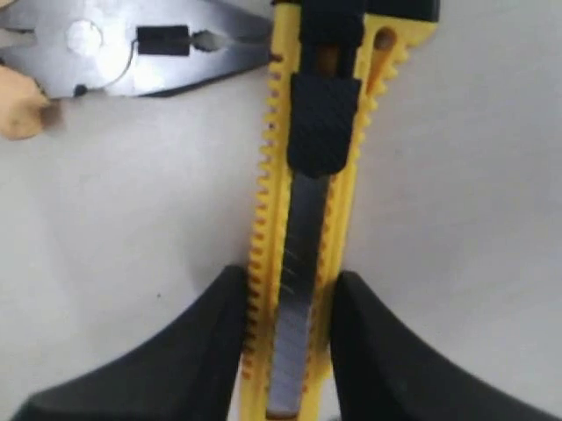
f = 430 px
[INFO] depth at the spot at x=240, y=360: 11 cm
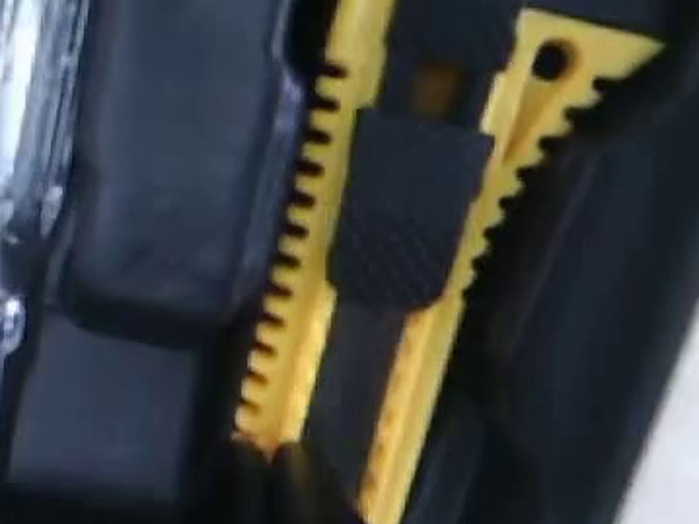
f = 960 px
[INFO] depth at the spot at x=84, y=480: 14 cm
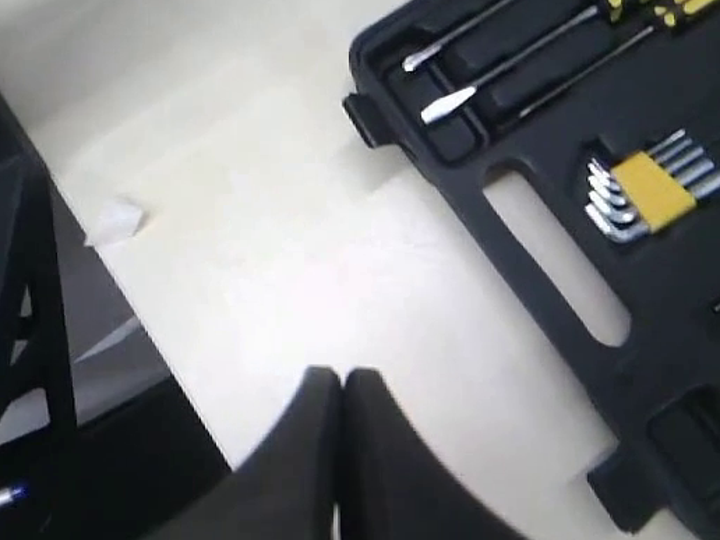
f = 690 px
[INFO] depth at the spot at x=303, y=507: 7 cm
